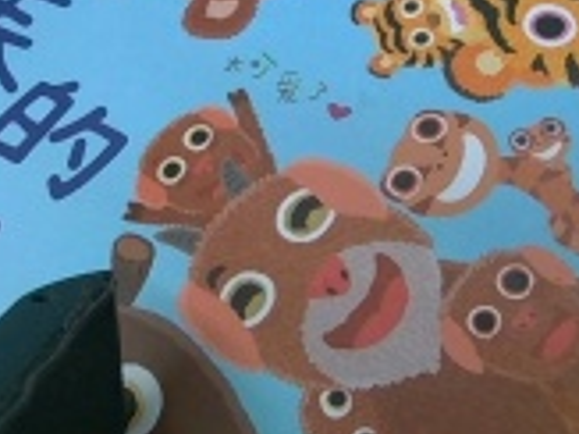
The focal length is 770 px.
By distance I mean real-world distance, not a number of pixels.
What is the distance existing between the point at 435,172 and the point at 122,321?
54mm

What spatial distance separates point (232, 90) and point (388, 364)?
57mm

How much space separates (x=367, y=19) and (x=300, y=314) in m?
0.056

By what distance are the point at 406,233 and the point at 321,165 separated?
1.9 centimetres

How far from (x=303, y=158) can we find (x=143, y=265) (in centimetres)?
3.1

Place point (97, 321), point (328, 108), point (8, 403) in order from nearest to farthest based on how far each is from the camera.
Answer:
point (8, 403)
point (97, 321)
point (328, 108)

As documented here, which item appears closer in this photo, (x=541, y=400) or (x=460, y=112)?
(x=541, y=400)

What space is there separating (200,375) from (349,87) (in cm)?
5.4

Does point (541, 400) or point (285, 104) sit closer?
point (541, 400)

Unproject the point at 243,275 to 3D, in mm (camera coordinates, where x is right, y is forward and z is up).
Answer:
(-7, 120, -9)

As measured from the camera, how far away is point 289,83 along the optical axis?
135mm

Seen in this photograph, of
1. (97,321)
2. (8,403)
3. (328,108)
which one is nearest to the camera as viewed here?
(8,403)

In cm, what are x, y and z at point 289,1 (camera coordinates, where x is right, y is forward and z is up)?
(0.0, 14.4, 3.9)

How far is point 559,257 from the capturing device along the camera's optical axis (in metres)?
0.112

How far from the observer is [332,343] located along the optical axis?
0.368 feet

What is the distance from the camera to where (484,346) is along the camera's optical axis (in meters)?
0.108

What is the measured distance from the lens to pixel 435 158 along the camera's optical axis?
0.404 feet

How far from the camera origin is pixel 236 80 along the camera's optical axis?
13.8 cm

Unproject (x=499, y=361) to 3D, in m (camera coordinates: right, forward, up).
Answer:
(0.029, 0.106, -0.020)

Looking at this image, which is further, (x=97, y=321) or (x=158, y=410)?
(x=158, y=410)

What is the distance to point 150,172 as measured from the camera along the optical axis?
132 millimetres

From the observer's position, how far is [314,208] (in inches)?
4.85

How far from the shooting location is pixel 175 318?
11.9 cm
